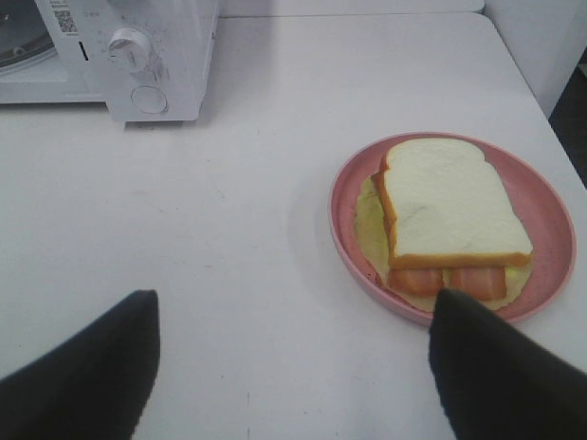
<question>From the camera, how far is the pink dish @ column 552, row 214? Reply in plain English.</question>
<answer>Approximately 420 mm.</answer>
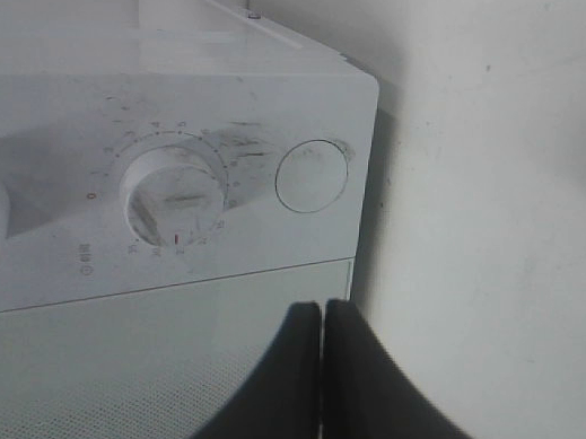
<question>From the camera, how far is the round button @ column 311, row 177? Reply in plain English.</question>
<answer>Approximately 253 mm.</answer>
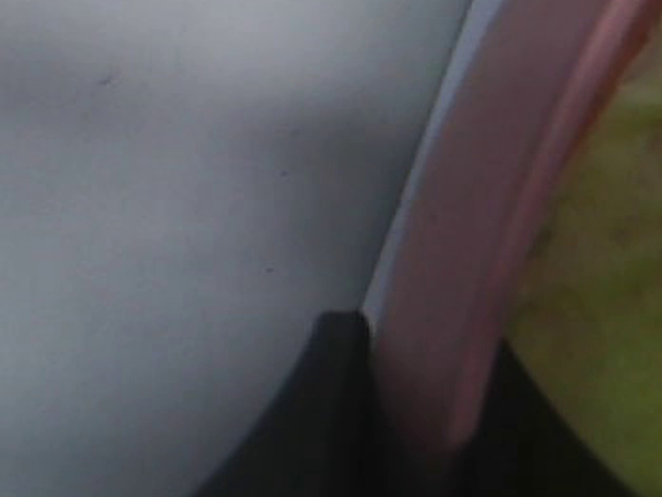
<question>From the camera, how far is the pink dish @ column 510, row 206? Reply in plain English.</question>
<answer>Approximately 85 mm.</answer>
